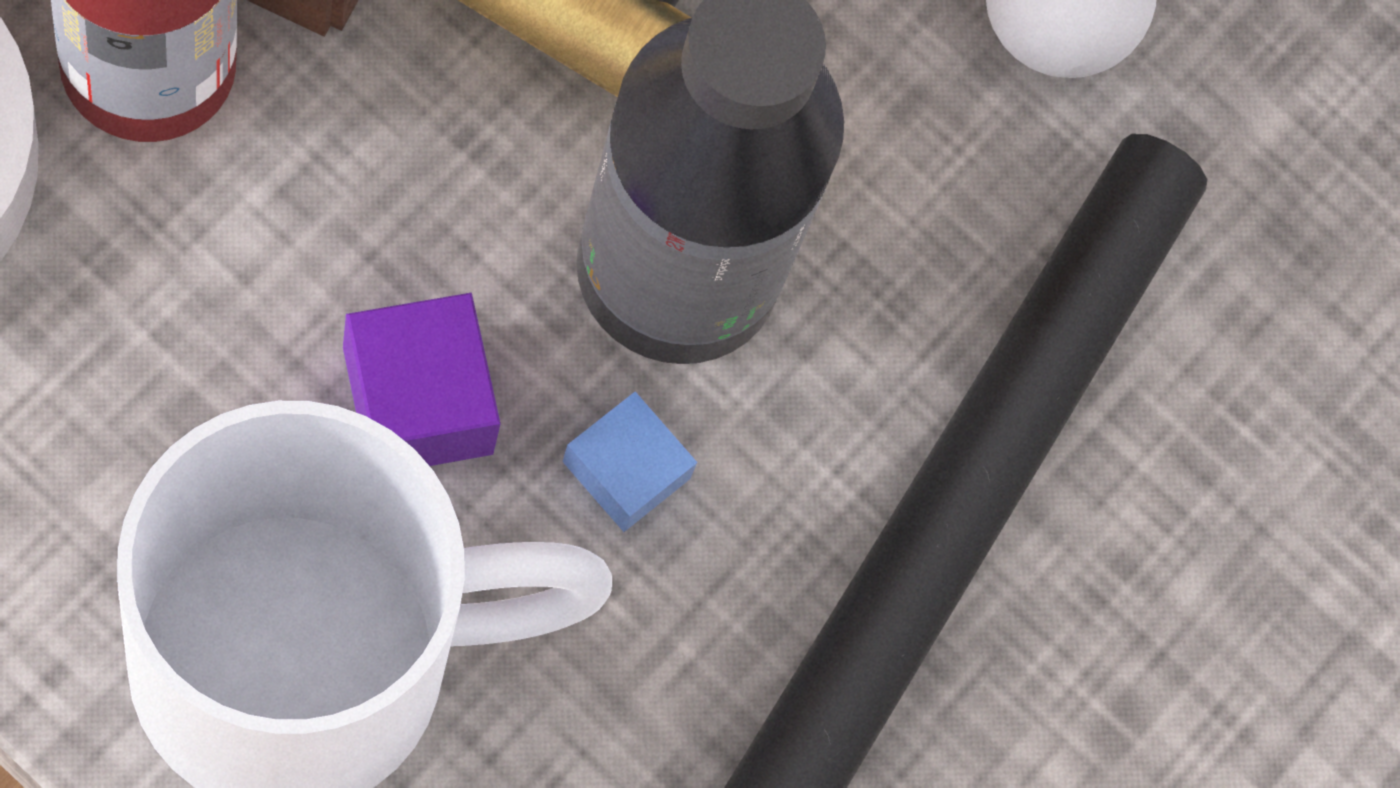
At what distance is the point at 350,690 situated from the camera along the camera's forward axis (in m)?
0.84

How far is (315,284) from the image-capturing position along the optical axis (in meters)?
0.88

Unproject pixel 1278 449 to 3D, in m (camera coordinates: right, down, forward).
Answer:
(0.147, 0.014, 0.896)

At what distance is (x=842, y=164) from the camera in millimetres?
906

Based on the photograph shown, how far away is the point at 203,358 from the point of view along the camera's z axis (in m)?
0.87

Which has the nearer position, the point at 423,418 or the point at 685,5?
the point at 423,418

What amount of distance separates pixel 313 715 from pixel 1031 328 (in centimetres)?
20.1

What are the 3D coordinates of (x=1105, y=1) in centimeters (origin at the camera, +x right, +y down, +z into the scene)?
(10.2, -9.9, 88.4)

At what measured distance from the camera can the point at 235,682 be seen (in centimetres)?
83.9

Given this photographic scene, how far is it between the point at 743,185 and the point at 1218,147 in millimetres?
188

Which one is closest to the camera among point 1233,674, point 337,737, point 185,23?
point 337,737

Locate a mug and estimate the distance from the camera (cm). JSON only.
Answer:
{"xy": [312, 598], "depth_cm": 84.8}

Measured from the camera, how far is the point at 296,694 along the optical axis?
84.0 centimetres

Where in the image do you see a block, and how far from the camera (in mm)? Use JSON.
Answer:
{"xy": [629, 461], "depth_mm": 858}

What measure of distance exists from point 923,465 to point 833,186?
0.08 meters

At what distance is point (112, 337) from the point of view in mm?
866

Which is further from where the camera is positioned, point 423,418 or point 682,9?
point 682,9

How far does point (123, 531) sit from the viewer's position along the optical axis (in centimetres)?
76.3

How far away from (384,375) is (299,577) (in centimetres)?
5.3
